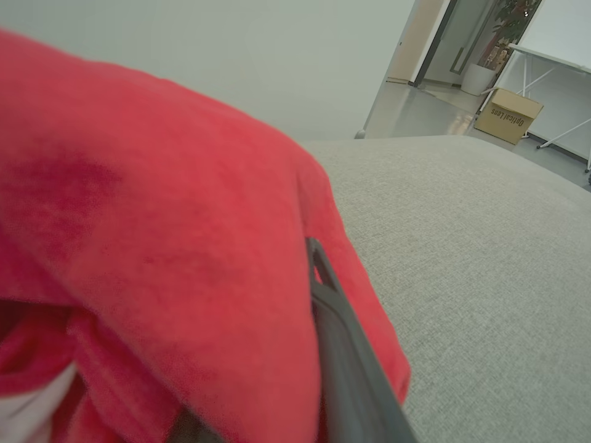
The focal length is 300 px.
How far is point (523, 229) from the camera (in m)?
0.358
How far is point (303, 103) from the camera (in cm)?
76.2
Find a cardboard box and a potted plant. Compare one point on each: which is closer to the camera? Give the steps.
Cardboard box: at (508, 115), depth ≈ 240.3 cm
Potted plant: at (480, 75), depth ≈ 375.4 cm
Comparison: 240.3 < 375.4
Answer: cardboard box
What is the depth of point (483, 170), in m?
0.507
